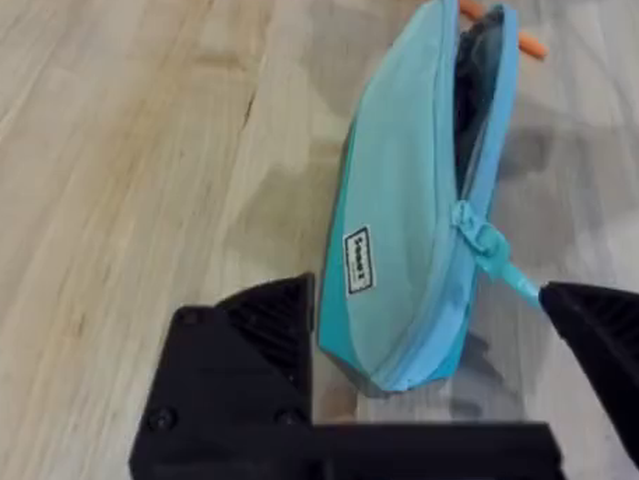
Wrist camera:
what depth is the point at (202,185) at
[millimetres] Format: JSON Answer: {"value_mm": 313}
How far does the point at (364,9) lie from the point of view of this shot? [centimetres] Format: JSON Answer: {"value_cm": 41.6}
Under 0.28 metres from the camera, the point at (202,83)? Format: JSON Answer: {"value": false}
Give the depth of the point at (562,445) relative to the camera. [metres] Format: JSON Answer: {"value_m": 0.269}
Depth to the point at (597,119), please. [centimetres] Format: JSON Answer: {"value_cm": 39.5}
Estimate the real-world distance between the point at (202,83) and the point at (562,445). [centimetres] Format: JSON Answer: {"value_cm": 31.3}
